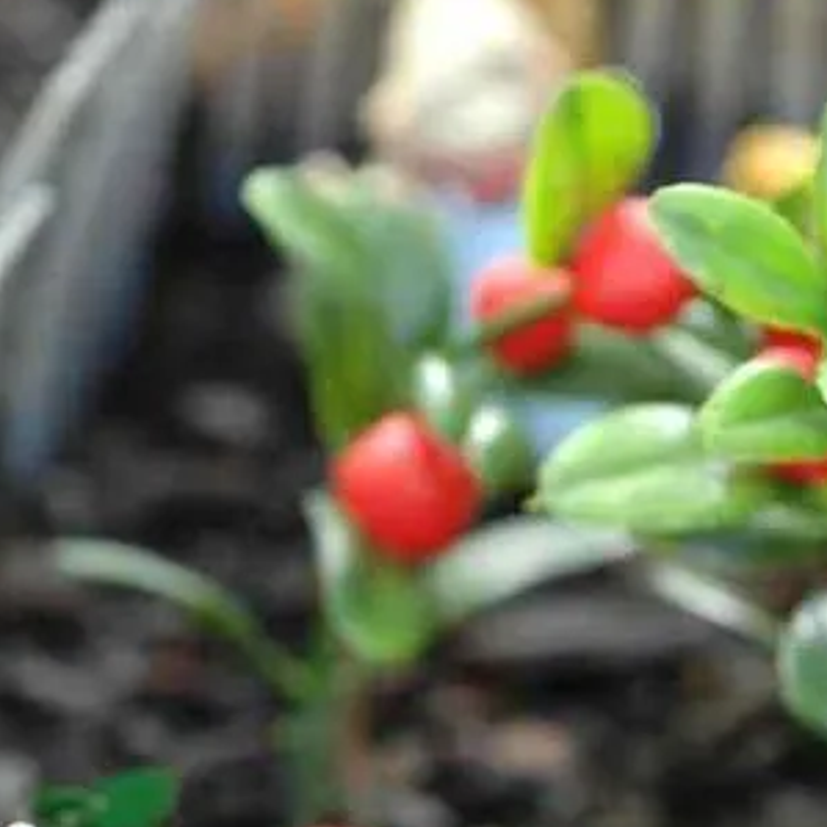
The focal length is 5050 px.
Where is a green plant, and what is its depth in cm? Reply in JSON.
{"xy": [421, 427], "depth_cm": 35.7}
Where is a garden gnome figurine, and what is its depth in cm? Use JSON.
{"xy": [463, 78], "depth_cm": 40.8}
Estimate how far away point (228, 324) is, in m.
0.457
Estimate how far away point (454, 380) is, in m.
0.357
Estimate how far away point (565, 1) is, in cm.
44.4
